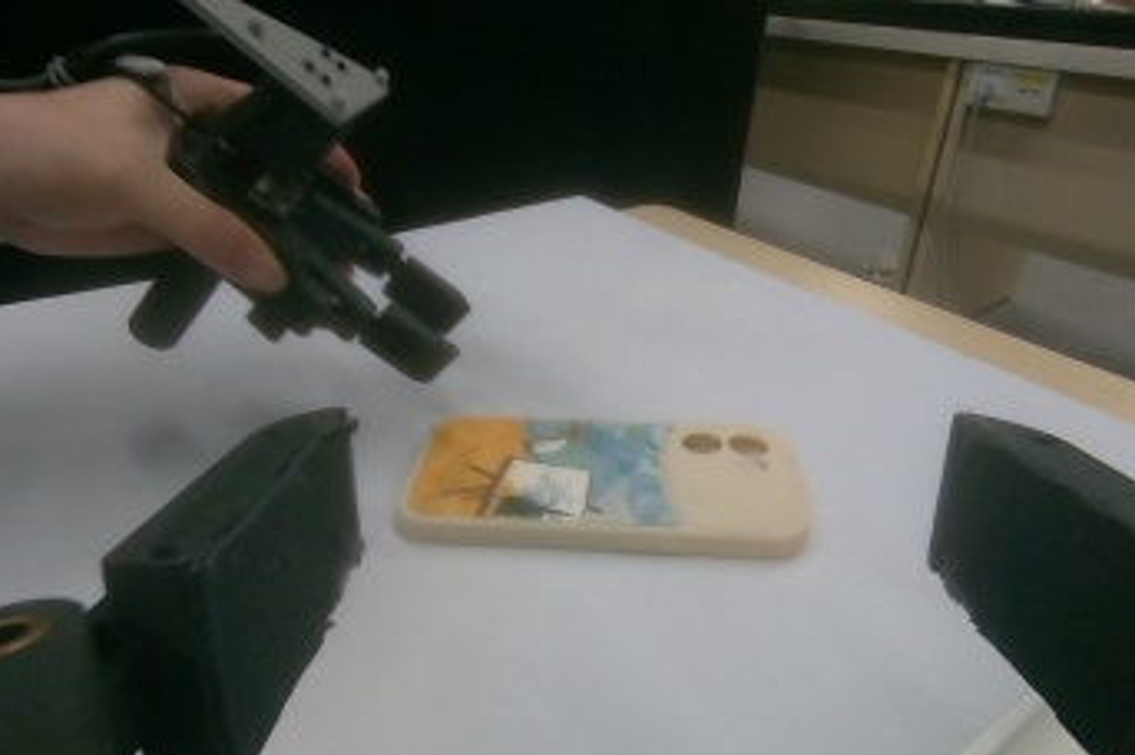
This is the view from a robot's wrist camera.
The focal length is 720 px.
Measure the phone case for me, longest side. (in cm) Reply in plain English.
In real life, the phone case is about 17.1 centimetres long.
